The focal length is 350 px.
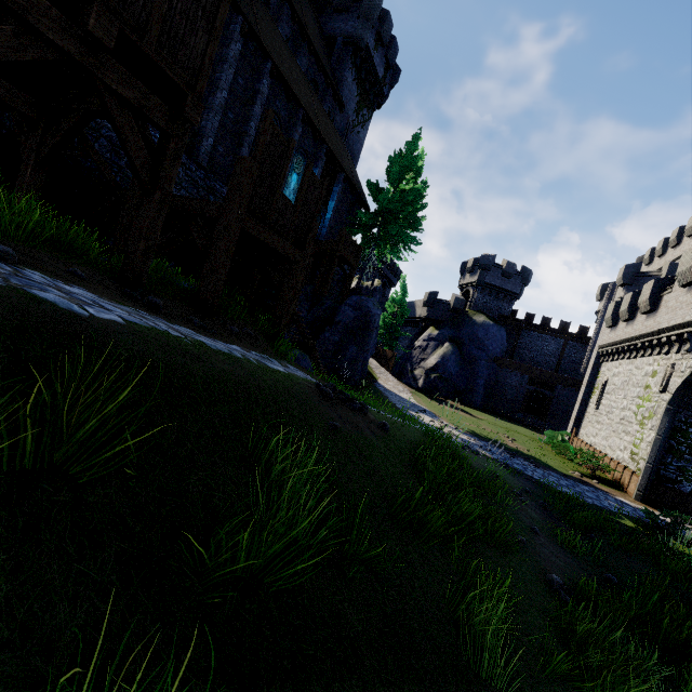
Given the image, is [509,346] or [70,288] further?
[509,346]

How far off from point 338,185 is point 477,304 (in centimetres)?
2513

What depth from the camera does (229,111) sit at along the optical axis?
14.8 meters

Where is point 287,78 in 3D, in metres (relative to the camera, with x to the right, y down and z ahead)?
(-2.84, -12.88, 16.66)

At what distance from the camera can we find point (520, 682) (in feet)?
10.7

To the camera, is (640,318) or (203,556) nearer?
(203,556)

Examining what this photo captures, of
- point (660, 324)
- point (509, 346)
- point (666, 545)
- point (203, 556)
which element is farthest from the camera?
point (509, 346)

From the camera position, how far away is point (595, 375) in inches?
1077

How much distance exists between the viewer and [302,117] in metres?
18.2

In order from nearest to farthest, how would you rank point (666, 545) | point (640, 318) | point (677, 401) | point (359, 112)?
point (666, 545) → point (677, 401) → point (640, 318) → point (359, 112)

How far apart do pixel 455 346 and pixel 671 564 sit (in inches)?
1170

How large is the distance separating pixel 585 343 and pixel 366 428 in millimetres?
44441

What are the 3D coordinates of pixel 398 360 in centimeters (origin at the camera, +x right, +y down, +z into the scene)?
(656, 183, 4328)

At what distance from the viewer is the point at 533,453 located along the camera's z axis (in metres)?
19.8

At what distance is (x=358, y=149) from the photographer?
31.5 metres

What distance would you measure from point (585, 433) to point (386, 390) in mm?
14948

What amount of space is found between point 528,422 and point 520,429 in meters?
7.48

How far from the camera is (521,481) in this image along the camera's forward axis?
39.2 feet

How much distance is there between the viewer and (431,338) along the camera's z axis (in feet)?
130

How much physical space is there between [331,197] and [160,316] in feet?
69.6

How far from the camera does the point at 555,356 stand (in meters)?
41.5

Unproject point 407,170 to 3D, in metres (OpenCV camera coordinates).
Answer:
(4.41, -12.68, 24.97)

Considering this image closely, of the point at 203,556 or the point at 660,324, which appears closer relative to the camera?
the point at 203,556
